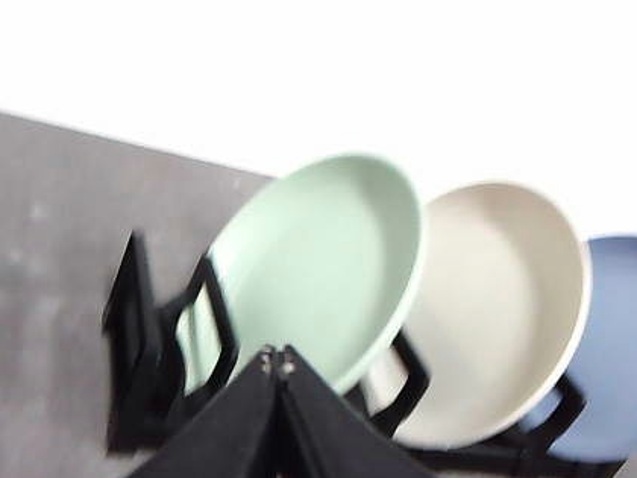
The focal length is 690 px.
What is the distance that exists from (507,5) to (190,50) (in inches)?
14.61

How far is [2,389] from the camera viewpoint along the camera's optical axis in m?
0.40

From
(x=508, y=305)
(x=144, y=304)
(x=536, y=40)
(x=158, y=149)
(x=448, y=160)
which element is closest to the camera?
(x=144, y=304)

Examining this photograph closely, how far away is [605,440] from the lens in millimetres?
525

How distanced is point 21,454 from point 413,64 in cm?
62.1

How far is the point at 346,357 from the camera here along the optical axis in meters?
0.39

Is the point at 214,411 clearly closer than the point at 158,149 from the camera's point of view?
Yes

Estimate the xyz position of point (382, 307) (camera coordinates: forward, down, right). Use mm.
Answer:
(401, 40, 37)

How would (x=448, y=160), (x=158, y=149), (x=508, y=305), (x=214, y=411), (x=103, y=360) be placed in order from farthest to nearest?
(x=448, y=160) > (x=158, y=149) > (x=508, y=305) > (x=103, y=360) > (x=214, y=411)

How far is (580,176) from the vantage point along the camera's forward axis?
988mm

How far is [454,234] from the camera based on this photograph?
54.7 centimetres

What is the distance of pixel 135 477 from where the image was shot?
0.08 metres

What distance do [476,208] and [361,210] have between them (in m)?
0.12

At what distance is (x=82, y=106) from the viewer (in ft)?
2.41

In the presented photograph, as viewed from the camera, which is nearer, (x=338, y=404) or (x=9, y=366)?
(x=338, y=404)

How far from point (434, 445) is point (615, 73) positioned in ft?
2.10

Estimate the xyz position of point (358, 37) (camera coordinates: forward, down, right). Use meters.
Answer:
(0.783, -0.229, 0.045)

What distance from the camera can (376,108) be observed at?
0.84 metres

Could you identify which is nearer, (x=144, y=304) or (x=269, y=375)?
(x=269, y=375)

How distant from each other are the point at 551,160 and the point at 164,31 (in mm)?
548

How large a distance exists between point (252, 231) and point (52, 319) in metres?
0.15

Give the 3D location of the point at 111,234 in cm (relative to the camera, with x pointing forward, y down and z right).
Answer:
(59.3, -0.4, -18.1)

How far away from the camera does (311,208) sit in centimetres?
49.4
